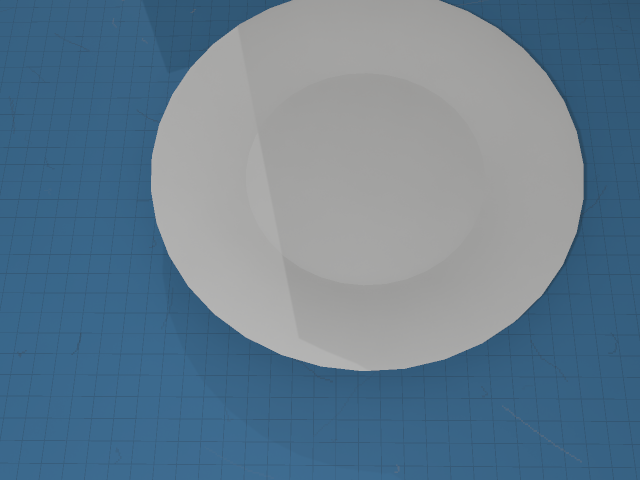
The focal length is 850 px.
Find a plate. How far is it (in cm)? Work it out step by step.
Position in the image: (367, 181)
Edge pixels: (151, 185), (583, 185)
Span in pixels = 583 - 151 = 432 px
True span: about 20.3 cm
Distance from the camera = focal length * true span / span in pixels = 850 * 20.3 / 432 = 39.9 cm
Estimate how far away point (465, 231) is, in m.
0.404
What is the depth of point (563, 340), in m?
0.386
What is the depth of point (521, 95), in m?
0.423
